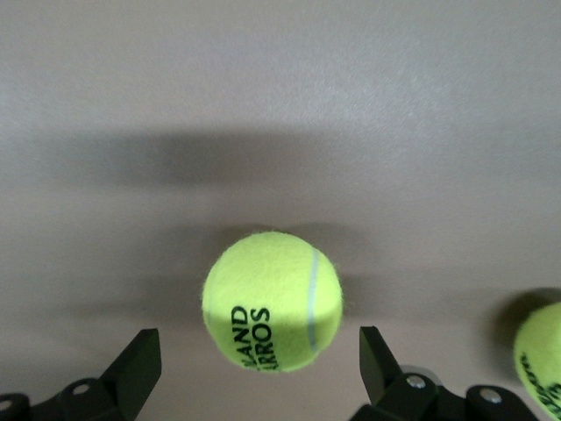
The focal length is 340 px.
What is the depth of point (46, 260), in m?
0.201
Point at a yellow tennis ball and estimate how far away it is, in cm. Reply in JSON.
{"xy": [273, 297], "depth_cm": 14.1}
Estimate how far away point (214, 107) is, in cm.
17.9
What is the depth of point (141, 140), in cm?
18.4
